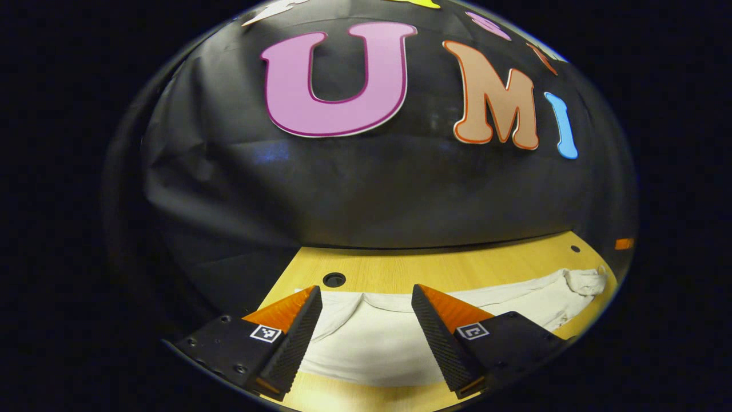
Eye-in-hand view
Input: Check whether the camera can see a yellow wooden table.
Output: yep
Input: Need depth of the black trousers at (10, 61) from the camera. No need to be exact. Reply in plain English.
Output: This photo doesn't show any black trousers.
